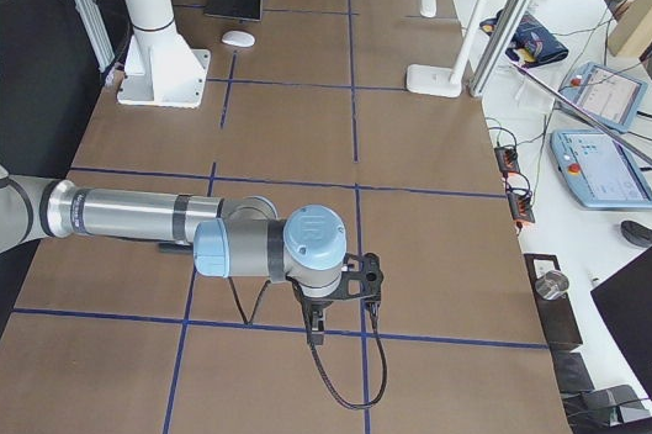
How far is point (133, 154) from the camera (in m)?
1.307
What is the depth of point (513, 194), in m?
1.302
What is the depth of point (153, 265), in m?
1.104
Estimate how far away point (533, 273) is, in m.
1.119
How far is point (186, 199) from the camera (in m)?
0.718
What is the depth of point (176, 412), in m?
0.919
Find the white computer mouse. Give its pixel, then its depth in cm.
(237, 38), 157.7 cm
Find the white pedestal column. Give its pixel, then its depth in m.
(162, 68), 1.378 m
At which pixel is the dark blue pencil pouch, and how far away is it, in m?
(533, 42), 1.720 m
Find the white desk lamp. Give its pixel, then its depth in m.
(424, 79), 1.456 m
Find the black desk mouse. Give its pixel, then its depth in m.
(641, 236), 1.246 m
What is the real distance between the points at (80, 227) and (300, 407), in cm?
55.9
